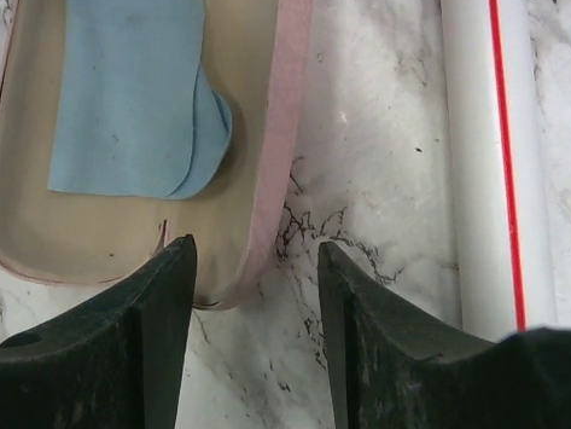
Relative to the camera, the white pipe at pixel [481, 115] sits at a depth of 137 mm.
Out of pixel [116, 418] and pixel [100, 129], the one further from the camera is pixel [100, 129].
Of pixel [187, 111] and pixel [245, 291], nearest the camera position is pixel [245, 291].
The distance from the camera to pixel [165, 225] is 172 mm.
